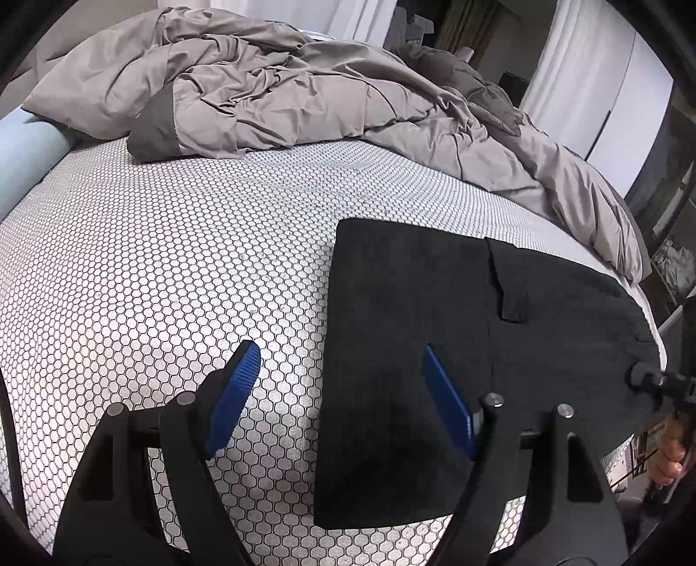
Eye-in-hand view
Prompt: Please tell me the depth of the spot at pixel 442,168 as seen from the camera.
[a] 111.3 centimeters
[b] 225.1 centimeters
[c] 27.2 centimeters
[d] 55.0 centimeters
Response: d

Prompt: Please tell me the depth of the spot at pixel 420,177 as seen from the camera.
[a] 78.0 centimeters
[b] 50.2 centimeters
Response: b

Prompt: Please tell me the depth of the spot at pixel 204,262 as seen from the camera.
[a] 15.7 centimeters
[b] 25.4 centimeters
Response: b

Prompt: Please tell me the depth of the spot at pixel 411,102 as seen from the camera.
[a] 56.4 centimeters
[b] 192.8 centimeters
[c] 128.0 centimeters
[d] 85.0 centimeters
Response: a

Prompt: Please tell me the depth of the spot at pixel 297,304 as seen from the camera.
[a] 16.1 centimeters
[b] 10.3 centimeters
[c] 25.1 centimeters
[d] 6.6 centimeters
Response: c

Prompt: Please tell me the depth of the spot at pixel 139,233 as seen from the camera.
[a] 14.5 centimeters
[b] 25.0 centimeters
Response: b

